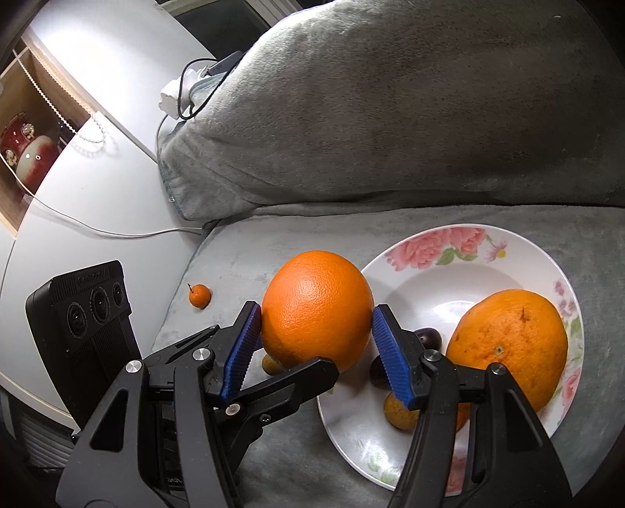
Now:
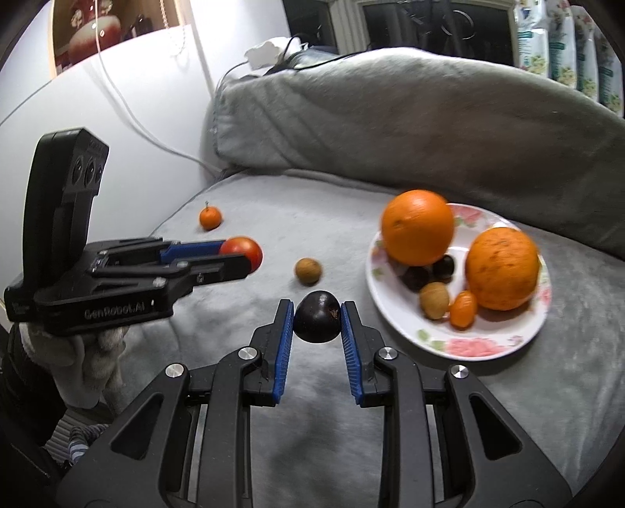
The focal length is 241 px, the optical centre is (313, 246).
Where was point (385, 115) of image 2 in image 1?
[300, 129]
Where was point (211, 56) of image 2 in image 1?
[135, 126]
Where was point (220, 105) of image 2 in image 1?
[165, 170]
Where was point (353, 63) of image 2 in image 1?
[233, 80]
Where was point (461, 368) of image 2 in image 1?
on the gripper
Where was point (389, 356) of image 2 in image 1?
on the gripper
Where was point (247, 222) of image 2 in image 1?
[229, 295]
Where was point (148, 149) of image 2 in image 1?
[124, 247]
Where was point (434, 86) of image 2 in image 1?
[336, 58]
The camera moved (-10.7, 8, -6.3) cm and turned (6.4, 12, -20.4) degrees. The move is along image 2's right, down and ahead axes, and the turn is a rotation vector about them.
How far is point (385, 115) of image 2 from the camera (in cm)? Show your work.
Match in image 1: (300, 129)
Lens distortion: too large to triangulate
Depth ≈ 25.6 cm
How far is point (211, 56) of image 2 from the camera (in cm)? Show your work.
Match in image 1: (135, 126)
Lens distortion: too large to triangulate
Depth ≈ 36.8 cm
